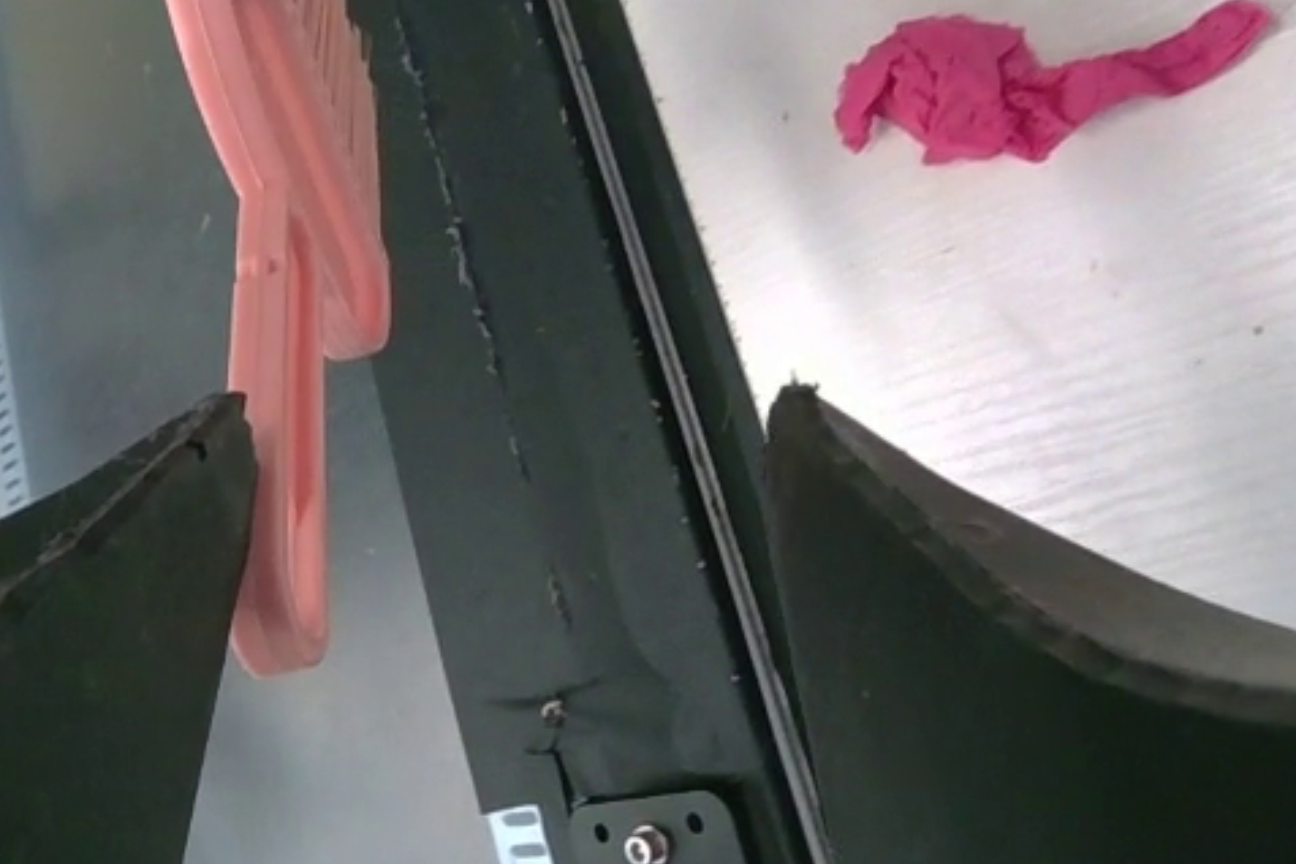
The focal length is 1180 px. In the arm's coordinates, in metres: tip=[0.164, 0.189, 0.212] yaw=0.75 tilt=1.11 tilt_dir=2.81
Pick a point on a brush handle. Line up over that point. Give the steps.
Brush handle: at (281, 628)
Going straight down, the gripper lands at: (1059, 368)
Gap right in the picture ≈ -0.030 m
Gap up in the picture ≈ -0.029 m
Picture right, in the arm's axes = (cos(yaw), sin(yaw)) = (cos(0.75), sin(0.75)) = (0.732, 0.682)
Picture up, in the arm's axes = (-sin(yaw), cos(yaw)) = (-0.682, 0.732)
Move = gap right × picture right + gap up × picture up = -0.030 × (0.732, 0.682) + (-0.029) × (-0.682, 0.732) = (-0.002, -0.042) m
New position = tip + move = (0.164, 0.189) + (-0.002, -0.042) = (0.162, 0.147) m
Distance to move = √((-0.002)² + (-0.042)²) = 0.042 m
Lined up already (within 0.02 m)? 0.042 ≥ 0.02, so no
